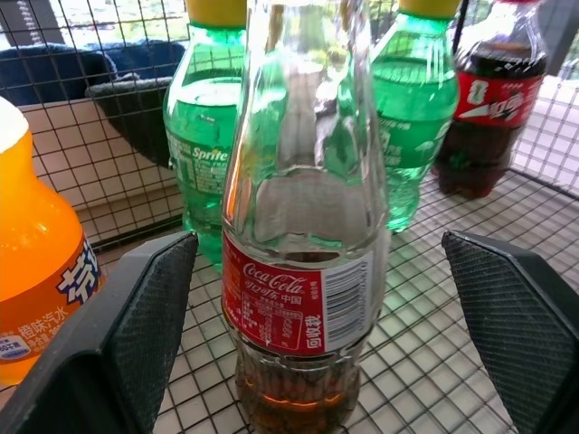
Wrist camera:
What's the depth of the spot at pixel column 459, row 193 in this frame? [mm]
Answer: 310 millimeters
Tell me the distance between the spot at pixel column 194, row 194 and the spot at pixel column 152, row 388. [mm]
Answer: 134 millimeters
Which object lies further away from the lens, the spot at pixel column 152, row 388 or the spot at pixel column 406, row 85?
Answer: the spot at pixel column 406, row 85
Depth of the spot at pixel column 485, row 129 minus depth of the spot at pixel column 333, row 298? [mm]
Answer: 171 millimeters
what depth is the spot at pixel column 194, row 194 at
[mm]
Answer: 192 millimeters
